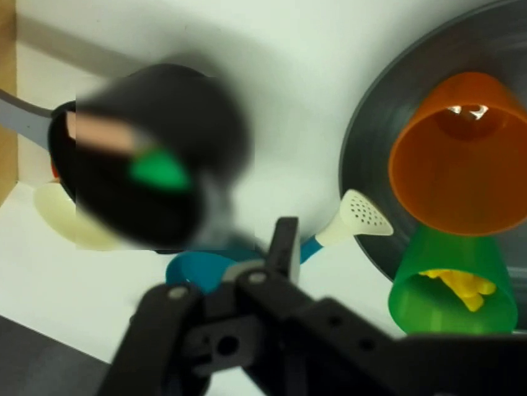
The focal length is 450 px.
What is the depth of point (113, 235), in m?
0.326
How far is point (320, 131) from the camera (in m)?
0.336
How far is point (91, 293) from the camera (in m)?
0.529
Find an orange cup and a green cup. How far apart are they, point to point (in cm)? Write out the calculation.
Orange cup: pixel (471, 156), depth: about 28.7 cm
Green cup: pixel (427, 308), depth: about 32.4 cm
Difference in the image plane: about 10.9 cm
Depth difference = 32.4 - 28.7 = 3.7 cm
Total distance = sqrt(difference in the image plane^2 + depth difference^2) = sqrt(10.9^2 + 3.7^2) = 11.5 cm
